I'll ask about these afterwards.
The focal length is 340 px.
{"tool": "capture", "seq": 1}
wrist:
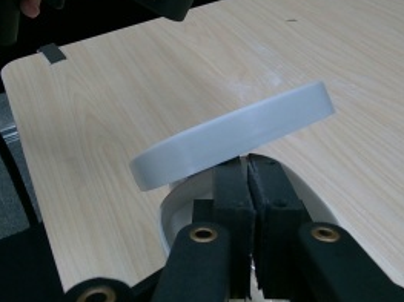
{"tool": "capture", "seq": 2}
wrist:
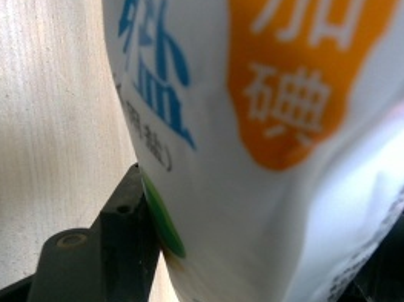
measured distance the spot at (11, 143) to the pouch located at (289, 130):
12.9 centimeters.
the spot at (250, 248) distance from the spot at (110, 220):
3.3 centimeters.
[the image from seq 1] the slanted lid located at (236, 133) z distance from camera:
9.0 centimeters.
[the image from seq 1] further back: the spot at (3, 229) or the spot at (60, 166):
The spot at (3, 229).
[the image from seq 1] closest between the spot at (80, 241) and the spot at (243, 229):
The spot at (243, 229).
